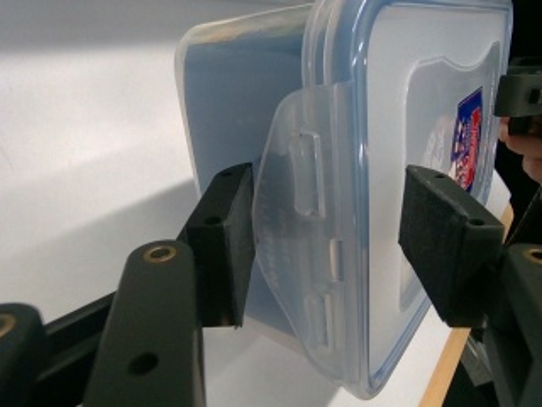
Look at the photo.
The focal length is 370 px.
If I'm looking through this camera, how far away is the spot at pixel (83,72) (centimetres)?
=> 19.4 centimetres
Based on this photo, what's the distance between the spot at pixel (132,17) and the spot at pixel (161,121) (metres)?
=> 0.076 metres
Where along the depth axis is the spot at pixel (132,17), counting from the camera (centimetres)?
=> 23.1 centimetres
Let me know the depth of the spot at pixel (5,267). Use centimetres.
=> 13.9 centimetres
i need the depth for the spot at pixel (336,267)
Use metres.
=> 0.100 metres
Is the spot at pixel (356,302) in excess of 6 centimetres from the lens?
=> Yes
